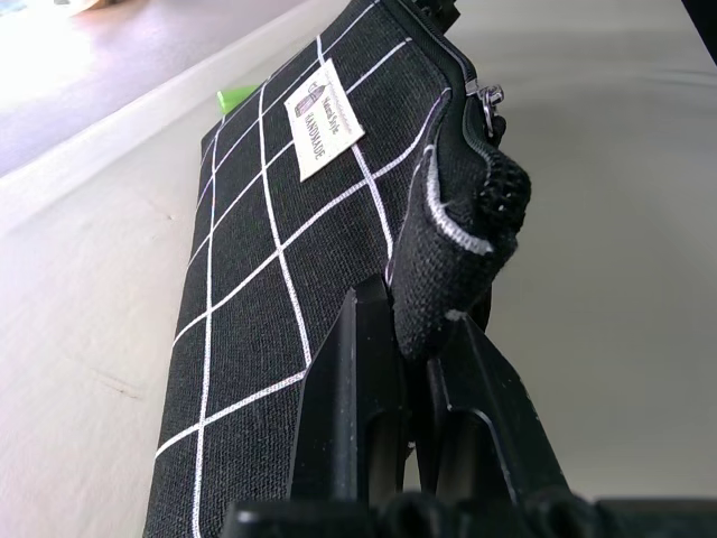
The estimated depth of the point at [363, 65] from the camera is 0.149 metres.
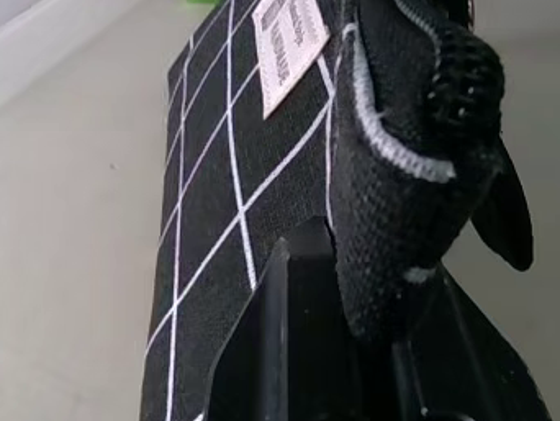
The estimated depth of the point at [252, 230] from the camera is 0.137 metres.
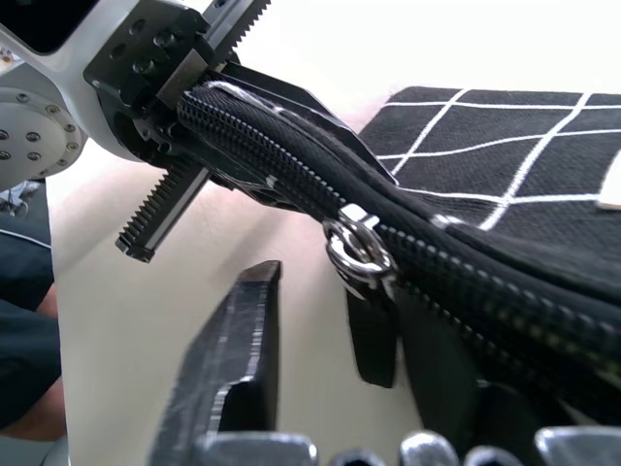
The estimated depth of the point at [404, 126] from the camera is 0.147 metres.
